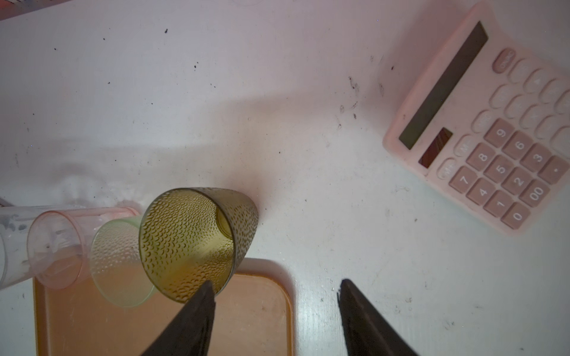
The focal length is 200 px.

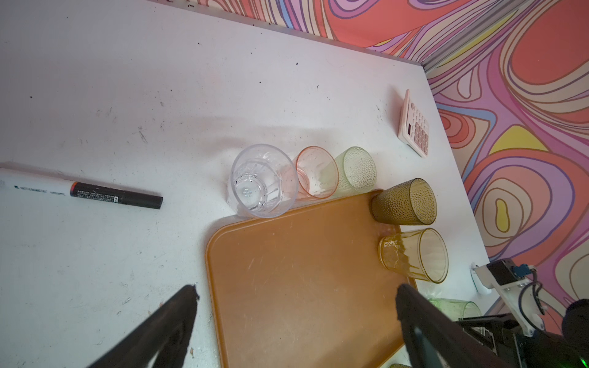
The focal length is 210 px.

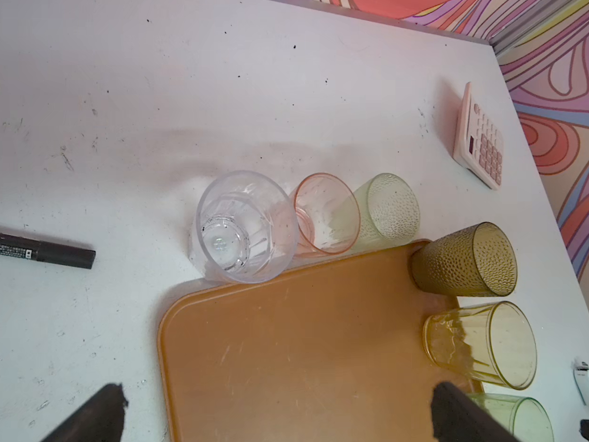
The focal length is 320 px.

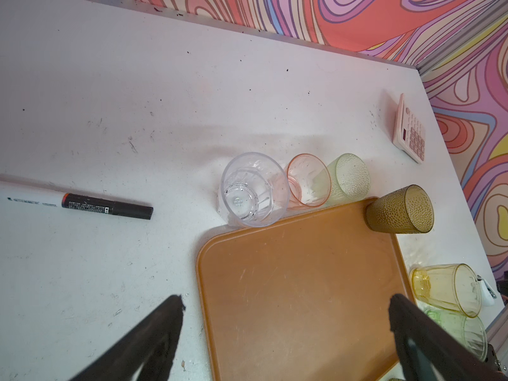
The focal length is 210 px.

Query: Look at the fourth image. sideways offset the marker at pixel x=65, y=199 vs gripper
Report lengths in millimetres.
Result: 230 millimeters to the left
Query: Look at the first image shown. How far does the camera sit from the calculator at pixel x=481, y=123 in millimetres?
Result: 161 millimeters
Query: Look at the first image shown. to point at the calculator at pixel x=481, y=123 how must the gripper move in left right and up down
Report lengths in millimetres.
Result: 171 millimeters to the right and 51 millimeters up
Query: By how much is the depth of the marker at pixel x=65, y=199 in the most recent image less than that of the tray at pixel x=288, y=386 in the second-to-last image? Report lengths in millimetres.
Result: 89 millimeters
